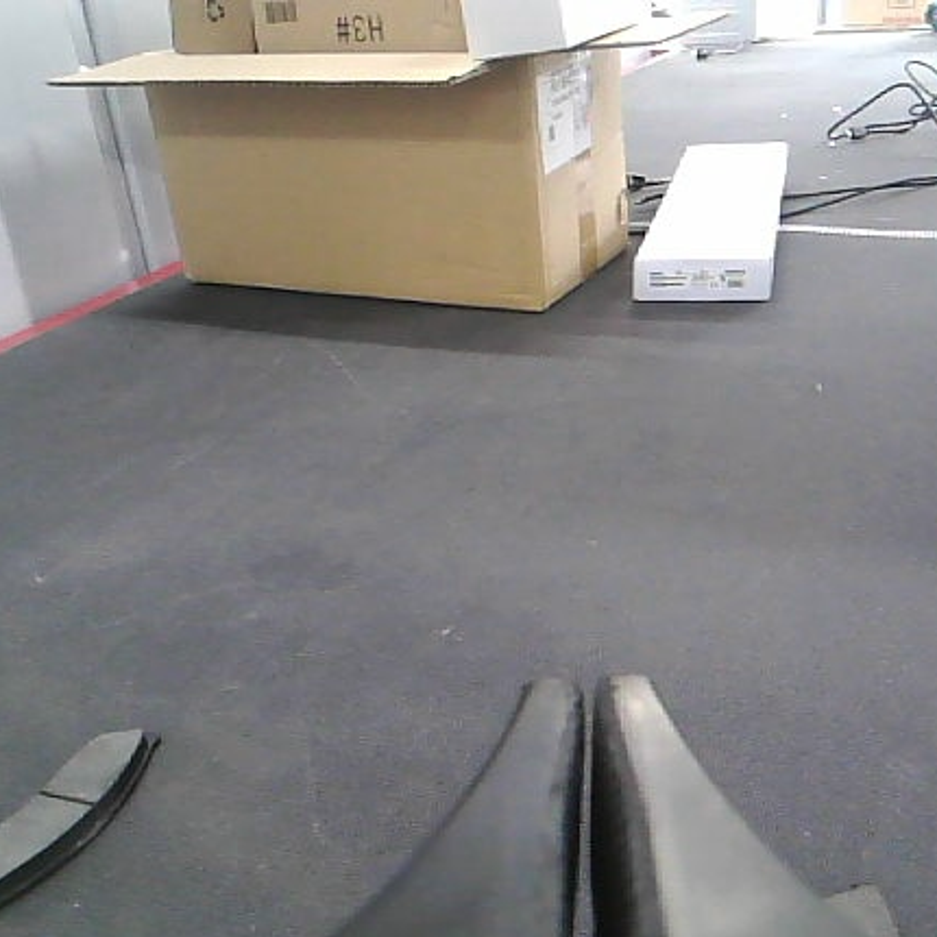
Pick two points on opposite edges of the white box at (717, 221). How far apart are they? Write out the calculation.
True size ≈ 13.8 cm
Edges: (652, 221), (779, 221)
Size in pixels = 779 − 652 = 127 px
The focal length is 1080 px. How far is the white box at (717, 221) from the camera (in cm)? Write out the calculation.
Depth = focal length × true size ÷ size in pixels = 1080 × 13.8 ÷ 127 = 117.4 cm
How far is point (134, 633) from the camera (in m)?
0.632
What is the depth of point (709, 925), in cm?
7.2
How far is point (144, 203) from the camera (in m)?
1.326
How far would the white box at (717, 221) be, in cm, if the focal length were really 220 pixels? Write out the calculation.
Depth = focal length × true size ÷ size in pixels = 220 × 13.8 ÷ 127 = 23.9 cm
